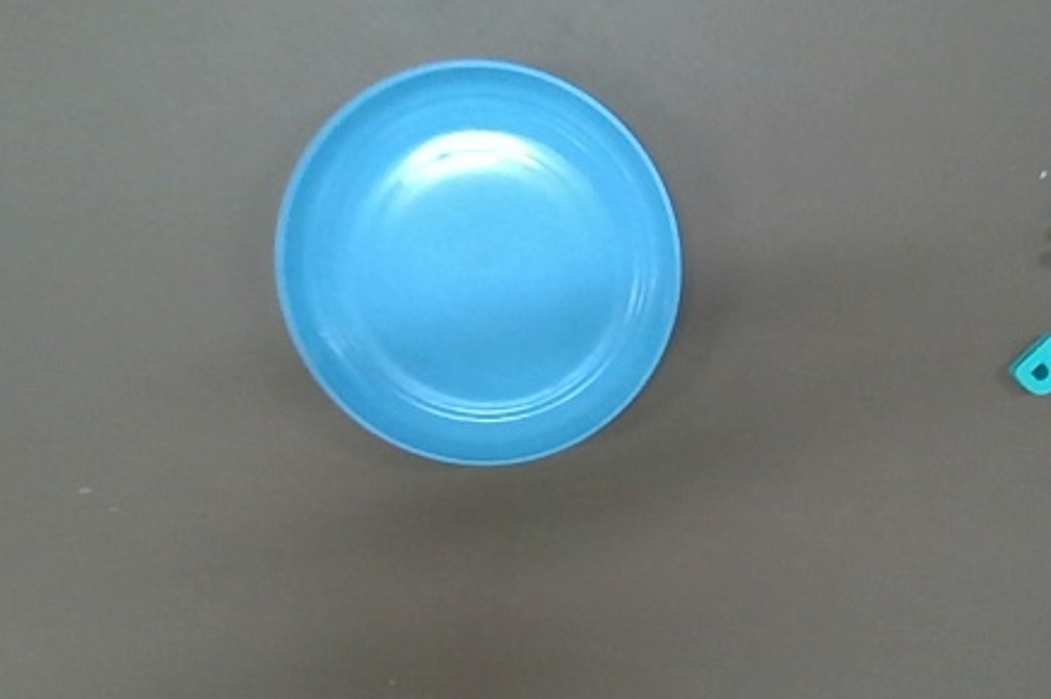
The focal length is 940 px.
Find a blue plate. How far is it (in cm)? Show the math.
Position in the image: (480, 254)
Opposite edges: (479, 61), (479, 463)
Apparent size = 463 - 61 = 402 px
True size ≈ 19.8 cm
Distance = focal length * true size / apparent size = 940 * 19.8 / 402 = 46.3 cm
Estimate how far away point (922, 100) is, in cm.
46.5
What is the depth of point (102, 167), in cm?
45.9
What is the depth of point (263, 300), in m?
0.482
